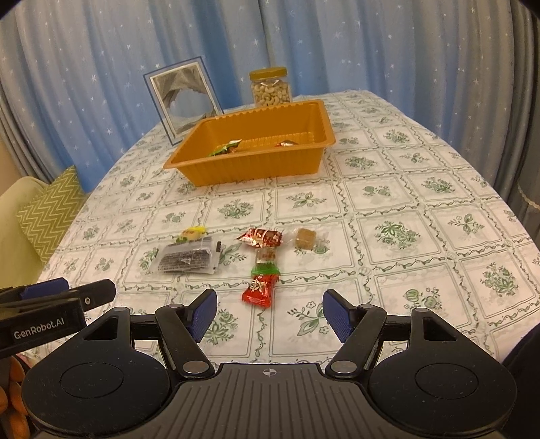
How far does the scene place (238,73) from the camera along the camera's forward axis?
2.408 ft

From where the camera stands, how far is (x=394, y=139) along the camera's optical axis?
0.424 meters

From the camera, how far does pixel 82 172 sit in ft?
3.354

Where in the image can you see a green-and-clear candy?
(267, 262)

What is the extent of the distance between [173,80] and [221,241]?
20.05 inches

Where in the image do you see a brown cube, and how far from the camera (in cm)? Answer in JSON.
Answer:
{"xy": [304, 237], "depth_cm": 27.1}

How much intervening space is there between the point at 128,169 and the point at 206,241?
441 millimetres

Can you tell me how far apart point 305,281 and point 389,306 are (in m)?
0.085

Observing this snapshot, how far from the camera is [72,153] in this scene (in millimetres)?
943

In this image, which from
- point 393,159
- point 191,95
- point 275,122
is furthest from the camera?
point 191,95

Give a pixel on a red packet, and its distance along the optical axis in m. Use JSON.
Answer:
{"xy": [259, 289], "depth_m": 0.229}

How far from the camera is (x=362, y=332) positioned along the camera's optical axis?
0.239 ft

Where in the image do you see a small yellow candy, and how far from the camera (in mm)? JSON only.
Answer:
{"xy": [193, 233], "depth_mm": 316}

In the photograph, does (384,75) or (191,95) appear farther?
(384,75)

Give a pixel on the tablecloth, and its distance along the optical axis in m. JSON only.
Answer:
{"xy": [405, 203], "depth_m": 0.292}

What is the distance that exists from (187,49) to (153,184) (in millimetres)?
602

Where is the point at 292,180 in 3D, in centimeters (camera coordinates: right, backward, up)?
(3.6, -38.1, 8.2)

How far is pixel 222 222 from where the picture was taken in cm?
33.9

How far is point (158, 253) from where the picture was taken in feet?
1.027

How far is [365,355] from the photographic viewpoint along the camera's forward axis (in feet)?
0.200

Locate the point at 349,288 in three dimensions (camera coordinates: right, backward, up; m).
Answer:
(0.076, -0.226, -0.052)

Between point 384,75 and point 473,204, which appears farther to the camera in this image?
point 384,75

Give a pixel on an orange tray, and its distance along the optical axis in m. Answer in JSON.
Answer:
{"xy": [257, 167], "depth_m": 0.377}
